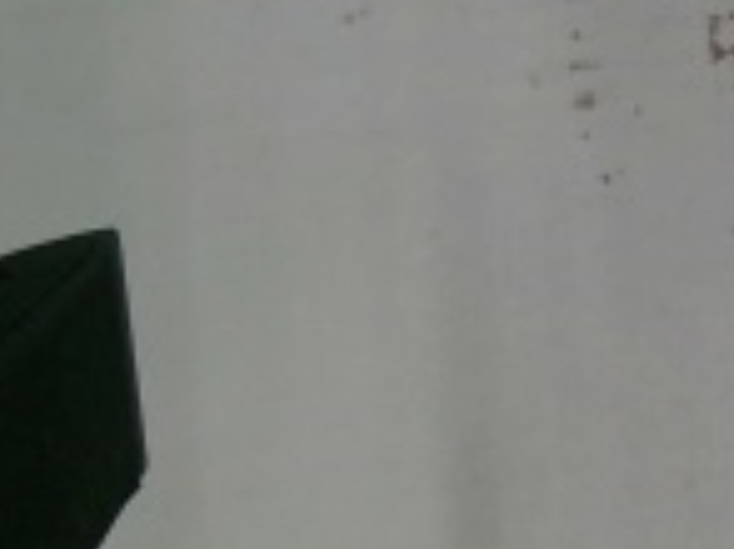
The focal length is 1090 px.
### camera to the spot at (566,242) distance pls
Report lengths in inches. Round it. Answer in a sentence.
The photo places the spot at (566,242) at a depth of 12 inches.

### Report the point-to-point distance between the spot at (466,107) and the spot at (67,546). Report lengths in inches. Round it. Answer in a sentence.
The spot at (466,107) and the spot at (67,546) sit about 9 inches from each other.

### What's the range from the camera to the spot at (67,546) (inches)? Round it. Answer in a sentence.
The camera sees the spot at (67,546) at a depth of 3 inches.

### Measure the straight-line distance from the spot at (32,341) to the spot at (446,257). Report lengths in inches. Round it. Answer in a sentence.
The spot at (32,341) and the spot at (446,257) sit about 9 inches from each other.

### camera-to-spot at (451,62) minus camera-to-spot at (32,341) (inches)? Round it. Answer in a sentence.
Taking the spot at (32,341) as the reference, the spot at (451,62) is farther away by 9 inches.

